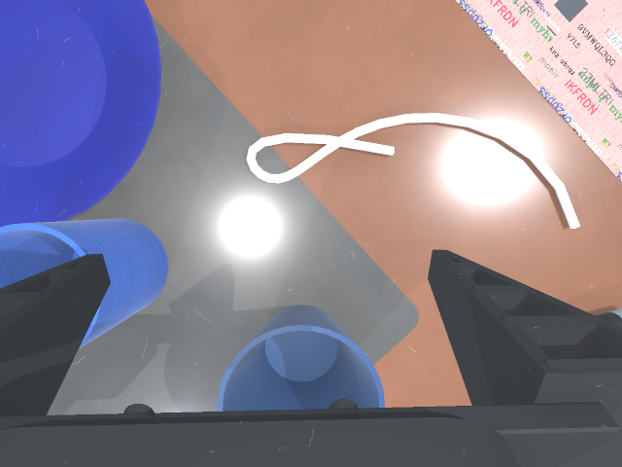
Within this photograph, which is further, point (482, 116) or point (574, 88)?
point (574, 88)

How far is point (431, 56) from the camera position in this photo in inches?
12.03

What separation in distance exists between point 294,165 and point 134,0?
6.11 inches

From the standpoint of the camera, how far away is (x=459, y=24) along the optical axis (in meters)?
0.304

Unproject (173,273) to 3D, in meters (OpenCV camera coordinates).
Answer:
(-0.105, 0.031, 0.310)

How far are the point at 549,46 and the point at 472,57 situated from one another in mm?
801

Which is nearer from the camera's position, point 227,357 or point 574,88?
point 227,357

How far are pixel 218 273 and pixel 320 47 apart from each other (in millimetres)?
187

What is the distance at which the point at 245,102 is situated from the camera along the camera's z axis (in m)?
0.305

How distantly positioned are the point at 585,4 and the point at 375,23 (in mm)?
915

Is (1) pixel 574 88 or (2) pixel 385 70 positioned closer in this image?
(2) pixel 385 70

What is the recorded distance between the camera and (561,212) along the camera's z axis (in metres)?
0.315

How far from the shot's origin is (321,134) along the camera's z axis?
1.008ft

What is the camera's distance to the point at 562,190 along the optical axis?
305 mm

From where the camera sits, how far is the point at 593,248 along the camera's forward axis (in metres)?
0.317

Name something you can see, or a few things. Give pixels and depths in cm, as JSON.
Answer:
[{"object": "cup", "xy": [299, 367], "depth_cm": 31.2}, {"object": "plate", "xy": [72, 102], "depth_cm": 29.7}, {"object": "mug", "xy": [113, 238], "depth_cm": 24.3}]

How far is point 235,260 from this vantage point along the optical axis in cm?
31.0

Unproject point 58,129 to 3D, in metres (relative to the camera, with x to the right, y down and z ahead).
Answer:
(-0.185, -0.076, 0.298)
